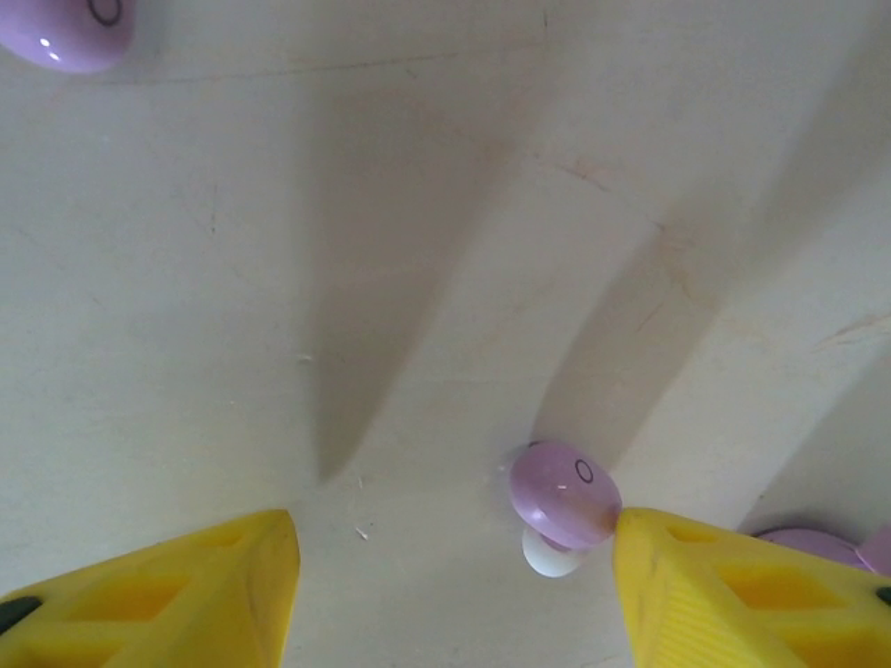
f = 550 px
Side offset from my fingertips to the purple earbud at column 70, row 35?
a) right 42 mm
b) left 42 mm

b)

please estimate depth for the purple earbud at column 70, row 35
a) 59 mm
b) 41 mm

a)

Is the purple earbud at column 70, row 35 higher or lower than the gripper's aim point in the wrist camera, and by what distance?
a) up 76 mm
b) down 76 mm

a)

